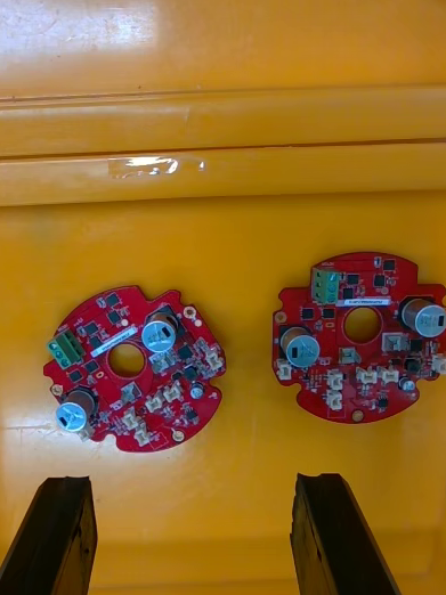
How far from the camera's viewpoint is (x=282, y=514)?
287mm

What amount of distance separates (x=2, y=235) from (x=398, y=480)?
266mm

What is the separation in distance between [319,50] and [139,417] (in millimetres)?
196

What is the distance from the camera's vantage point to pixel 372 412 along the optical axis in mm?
244

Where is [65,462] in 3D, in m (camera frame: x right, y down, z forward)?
(-0.093, 0.098, 0.263)

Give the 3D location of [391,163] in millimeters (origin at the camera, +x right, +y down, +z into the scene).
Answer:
(55, -43, 146)

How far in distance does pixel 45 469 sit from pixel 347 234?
0.715 ft

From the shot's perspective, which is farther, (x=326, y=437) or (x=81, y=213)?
(x=326, y=437)

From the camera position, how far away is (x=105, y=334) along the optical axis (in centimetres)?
22.8

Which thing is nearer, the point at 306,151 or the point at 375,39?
the point at 306,151

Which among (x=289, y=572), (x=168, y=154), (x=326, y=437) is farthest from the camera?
(x=289, y=572)

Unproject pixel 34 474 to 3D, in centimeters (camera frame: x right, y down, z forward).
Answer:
(-11.3, 10.6, 26.6)

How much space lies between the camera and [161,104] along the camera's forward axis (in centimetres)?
13.6

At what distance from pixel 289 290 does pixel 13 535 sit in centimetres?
23.6

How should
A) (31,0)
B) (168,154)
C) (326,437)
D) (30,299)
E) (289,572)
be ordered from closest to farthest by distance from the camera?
(168,154), (31,0), (30,299), (326,437), (289,572)

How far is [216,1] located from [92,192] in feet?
0.341

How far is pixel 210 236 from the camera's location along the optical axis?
8.56 inches

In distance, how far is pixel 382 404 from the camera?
0.243m

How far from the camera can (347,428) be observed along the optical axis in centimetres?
26.4

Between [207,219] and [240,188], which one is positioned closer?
[240,188]

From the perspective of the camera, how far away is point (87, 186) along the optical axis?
143mm

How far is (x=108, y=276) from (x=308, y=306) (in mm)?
101

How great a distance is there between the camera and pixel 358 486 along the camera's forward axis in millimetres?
282
